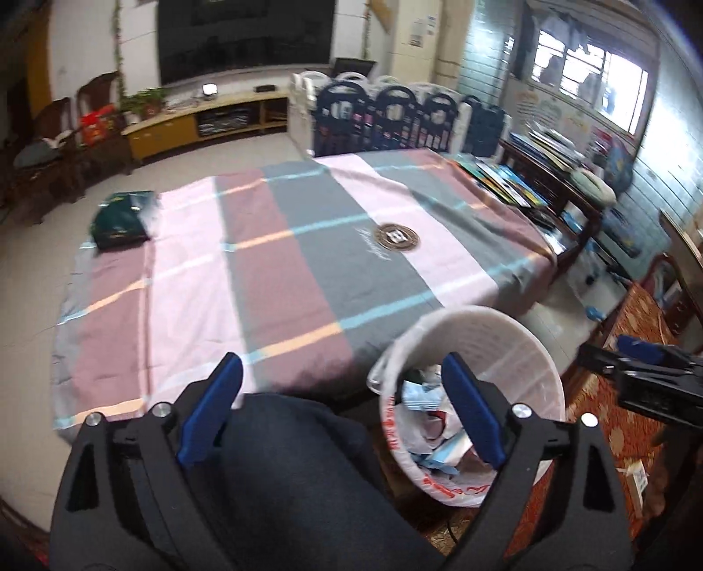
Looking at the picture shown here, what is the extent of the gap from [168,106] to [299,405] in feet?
8.692

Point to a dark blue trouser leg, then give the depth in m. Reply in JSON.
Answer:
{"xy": [286, 460], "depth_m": 0.174}

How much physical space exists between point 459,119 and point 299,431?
2247mm

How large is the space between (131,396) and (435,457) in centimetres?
40.8

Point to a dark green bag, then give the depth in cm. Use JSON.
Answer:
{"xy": [120, 215], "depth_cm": 38.5}

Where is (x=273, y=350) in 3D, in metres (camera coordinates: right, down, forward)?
(-0.081, 0.083, 0.314)

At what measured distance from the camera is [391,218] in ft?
1.698

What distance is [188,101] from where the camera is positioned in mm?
1705

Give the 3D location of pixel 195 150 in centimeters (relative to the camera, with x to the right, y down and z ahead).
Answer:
(-125.7, -114.8, 190.4)

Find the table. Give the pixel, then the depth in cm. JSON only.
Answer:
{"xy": [286, 245], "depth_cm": 44.3}

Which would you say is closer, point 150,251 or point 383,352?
point 383,352

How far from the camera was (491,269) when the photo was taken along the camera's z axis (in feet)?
1.446

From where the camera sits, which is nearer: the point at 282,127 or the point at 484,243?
the point at 484,243

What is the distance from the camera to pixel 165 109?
1640mm

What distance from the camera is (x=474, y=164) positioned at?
0.722 m

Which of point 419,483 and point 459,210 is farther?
point 459,210

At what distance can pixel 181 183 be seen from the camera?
5.059 feet

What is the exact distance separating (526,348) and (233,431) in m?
0.412

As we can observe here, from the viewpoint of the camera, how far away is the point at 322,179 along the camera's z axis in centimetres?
60.6

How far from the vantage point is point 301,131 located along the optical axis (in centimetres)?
170.7
